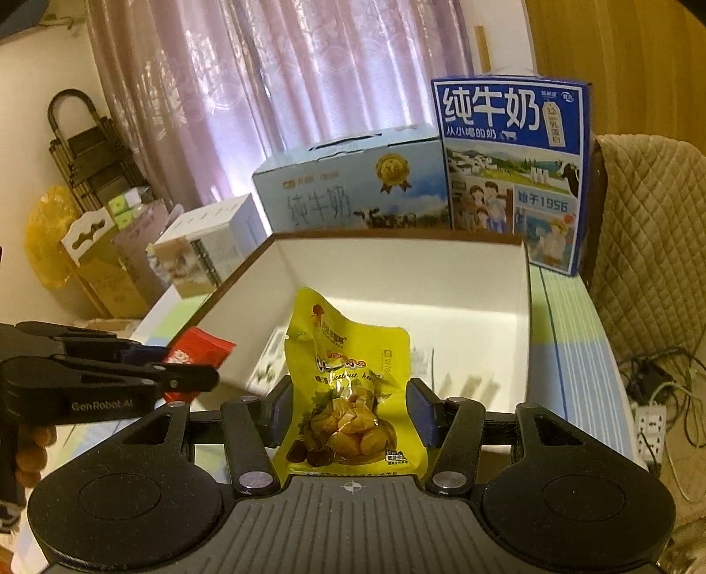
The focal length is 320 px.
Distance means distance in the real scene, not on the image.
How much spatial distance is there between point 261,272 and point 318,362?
0.332m

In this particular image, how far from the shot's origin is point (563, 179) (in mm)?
339

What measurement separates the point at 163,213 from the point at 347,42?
1056 mm

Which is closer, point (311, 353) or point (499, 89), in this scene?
point (311, 353)

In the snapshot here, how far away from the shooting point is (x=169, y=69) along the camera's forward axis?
3.660ft

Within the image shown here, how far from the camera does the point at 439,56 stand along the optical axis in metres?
0.932

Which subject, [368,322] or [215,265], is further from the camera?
[215,265]

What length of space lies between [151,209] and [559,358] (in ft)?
4.856

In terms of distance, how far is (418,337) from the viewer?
0.404 meters

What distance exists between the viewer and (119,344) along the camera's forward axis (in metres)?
0.208

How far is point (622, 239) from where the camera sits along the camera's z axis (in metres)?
0.424

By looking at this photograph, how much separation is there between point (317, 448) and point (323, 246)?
350 mm

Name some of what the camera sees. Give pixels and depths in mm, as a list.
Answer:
- yellow chestnut pouch (347, 389): 137 mm

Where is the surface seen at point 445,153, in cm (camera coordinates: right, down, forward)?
(14.2, -23.1, 45.0)

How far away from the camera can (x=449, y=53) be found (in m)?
0.919

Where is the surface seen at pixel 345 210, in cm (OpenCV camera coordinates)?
(-1.0, -13.9, 46.9)

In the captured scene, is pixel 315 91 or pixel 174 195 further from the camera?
pixel 174 195

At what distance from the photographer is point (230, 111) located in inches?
49.69
